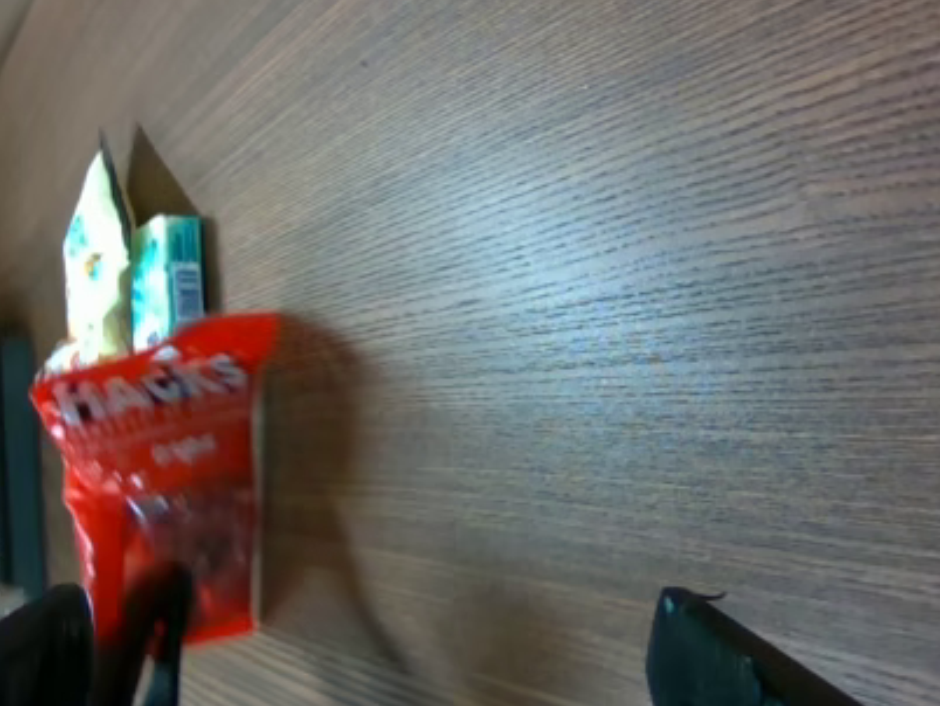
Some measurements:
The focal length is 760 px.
**How far would my fingertips travel in a straight line to get to the packet near (x=148, y=414)?
Options: 251 millimeters | 359 millimeters**
251 millimeters

